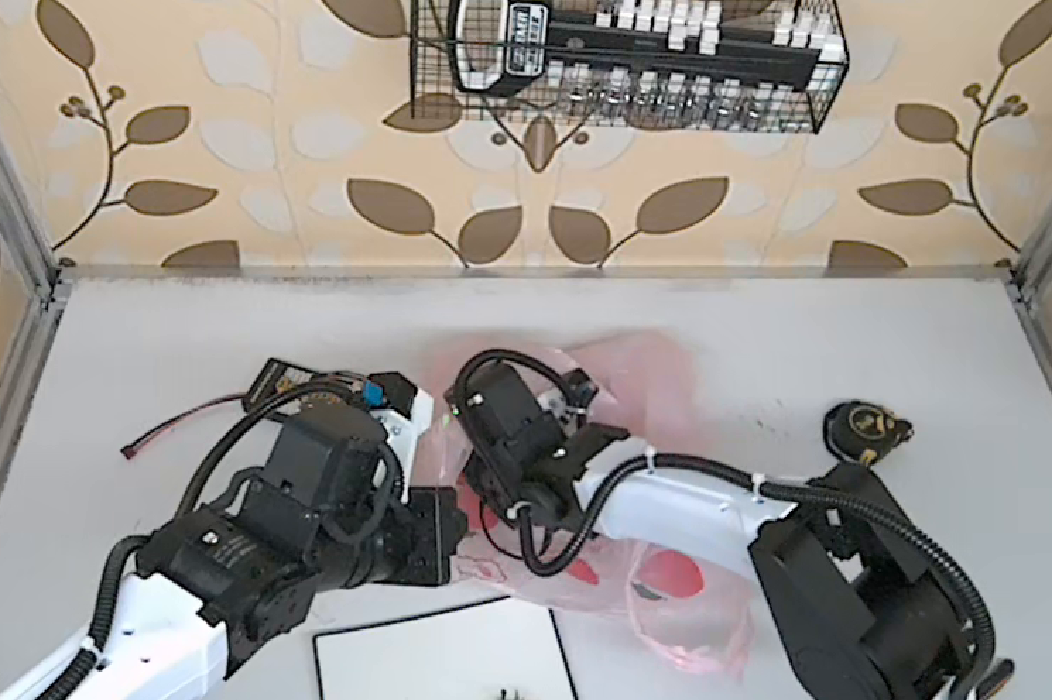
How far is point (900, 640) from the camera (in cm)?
59.1
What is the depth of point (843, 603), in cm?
58.0
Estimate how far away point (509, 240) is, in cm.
124.1
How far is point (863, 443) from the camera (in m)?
1.041
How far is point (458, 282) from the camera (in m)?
1.239
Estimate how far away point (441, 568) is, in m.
0.690
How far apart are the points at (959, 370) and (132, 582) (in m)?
0.938
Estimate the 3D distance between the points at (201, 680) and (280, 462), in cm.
13.0
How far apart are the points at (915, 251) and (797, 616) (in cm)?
80.7
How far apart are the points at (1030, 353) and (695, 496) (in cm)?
69.1
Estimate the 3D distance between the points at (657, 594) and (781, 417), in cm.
30.6
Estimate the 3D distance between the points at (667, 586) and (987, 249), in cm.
66.6
